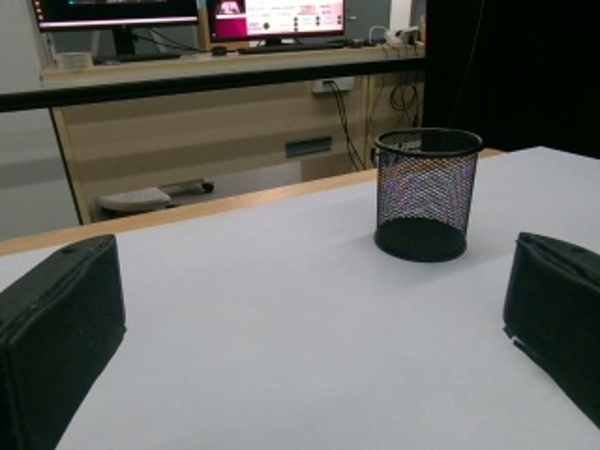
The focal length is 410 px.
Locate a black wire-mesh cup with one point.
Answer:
(428,192)

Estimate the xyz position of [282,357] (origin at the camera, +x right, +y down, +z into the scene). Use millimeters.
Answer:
(-12, 84, 259)

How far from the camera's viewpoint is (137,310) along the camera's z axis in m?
0.303

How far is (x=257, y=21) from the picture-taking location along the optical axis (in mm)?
1691

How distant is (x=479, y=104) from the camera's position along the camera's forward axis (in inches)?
58.58

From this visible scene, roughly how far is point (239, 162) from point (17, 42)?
2.600 ft

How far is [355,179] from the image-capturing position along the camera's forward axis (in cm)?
63.2

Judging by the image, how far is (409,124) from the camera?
183.8 centimetres

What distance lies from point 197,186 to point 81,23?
0.996 metres

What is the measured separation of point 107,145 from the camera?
1325 mm

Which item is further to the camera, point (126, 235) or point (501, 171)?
point (501, 171)

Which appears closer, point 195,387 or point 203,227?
point 195,387

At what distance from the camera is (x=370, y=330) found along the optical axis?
0.922ft

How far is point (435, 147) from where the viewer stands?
38.5cm

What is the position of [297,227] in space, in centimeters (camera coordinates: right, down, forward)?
(-0.4, 0.3, 43.0)

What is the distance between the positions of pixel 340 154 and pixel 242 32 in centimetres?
65.9

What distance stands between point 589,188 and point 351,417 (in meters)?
0.460

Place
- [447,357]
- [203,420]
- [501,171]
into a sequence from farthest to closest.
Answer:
1. [501,171]
2. [447,357]
3. [203,420]
